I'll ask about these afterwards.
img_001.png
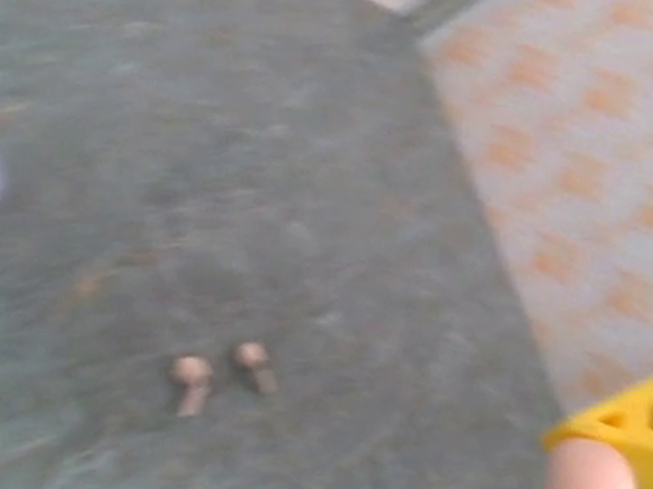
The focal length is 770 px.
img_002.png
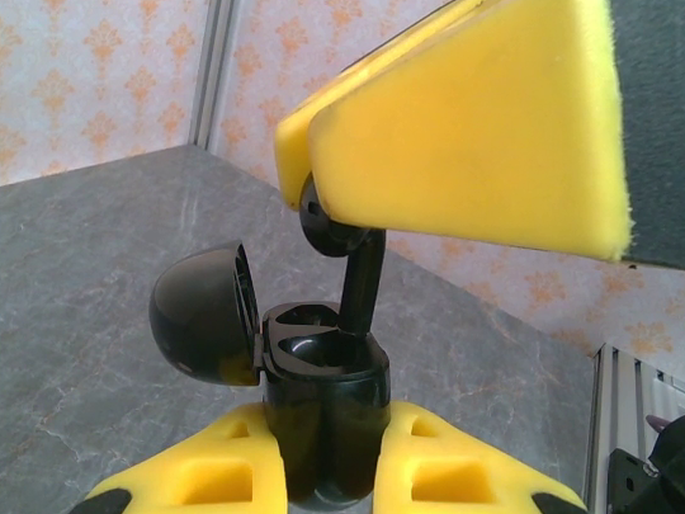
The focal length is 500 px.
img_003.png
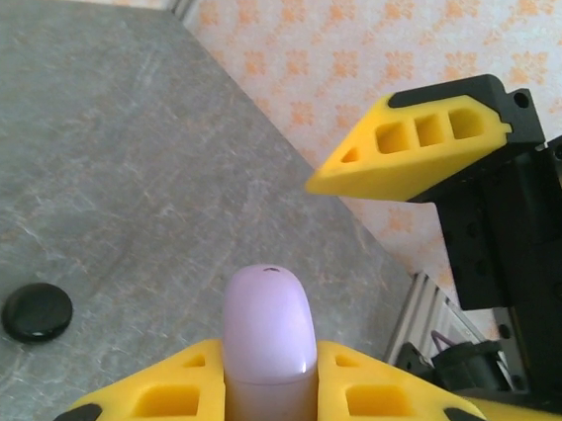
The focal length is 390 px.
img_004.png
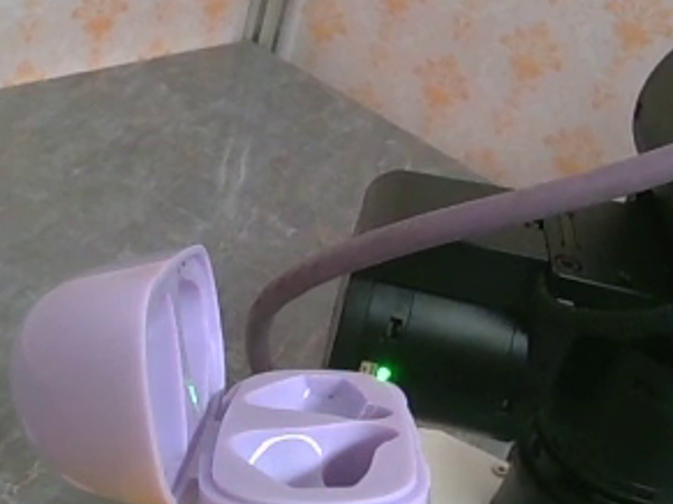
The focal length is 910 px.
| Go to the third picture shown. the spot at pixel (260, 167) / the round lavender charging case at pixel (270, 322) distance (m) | 0.57 |
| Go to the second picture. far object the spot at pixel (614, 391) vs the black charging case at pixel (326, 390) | spot at pixel (614, 391) |
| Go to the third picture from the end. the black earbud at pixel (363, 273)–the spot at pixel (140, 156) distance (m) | 0.75 |
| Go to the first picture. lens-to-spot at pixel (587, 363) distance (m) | 0.85 |
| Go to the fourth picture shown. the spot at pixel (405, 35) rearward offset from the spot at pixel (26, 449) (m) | 0.43 |
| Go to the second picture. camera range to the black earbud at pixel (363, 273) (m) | 0.08 |
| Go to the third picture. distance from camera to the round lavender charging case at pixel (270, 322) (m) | 0.08 |
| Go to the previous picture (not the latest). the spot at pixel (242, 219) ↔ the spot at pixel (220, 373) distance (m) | 0.46 |
